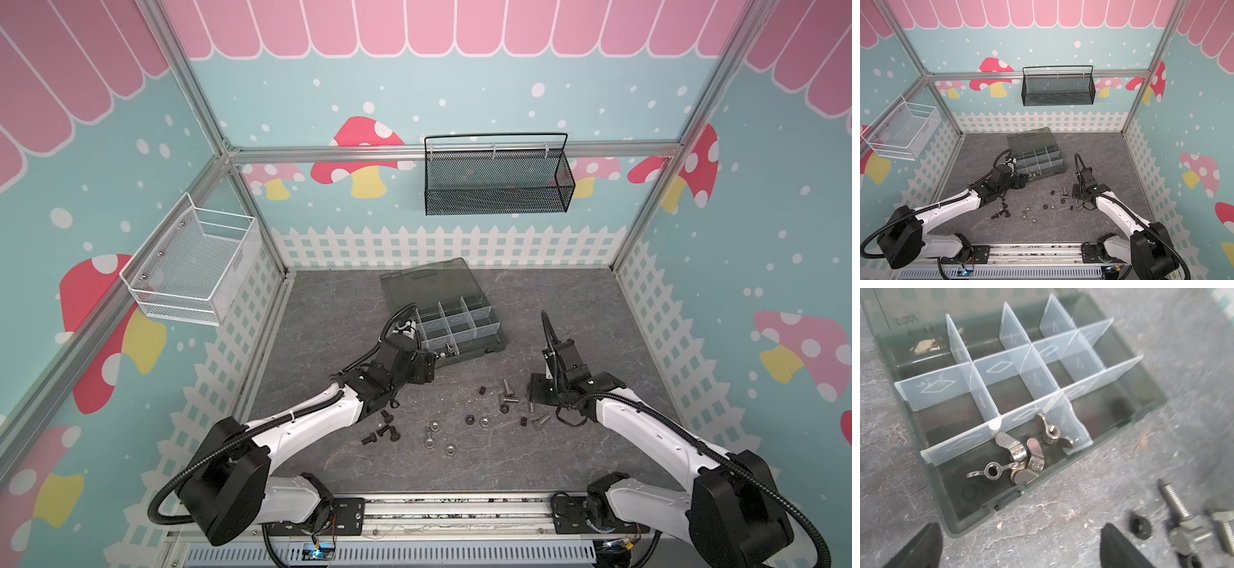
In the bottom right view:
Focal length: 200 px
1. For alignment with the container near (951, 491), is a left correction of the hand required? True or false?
True.
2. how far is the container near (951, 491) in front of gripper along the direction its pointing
9.1 cm.
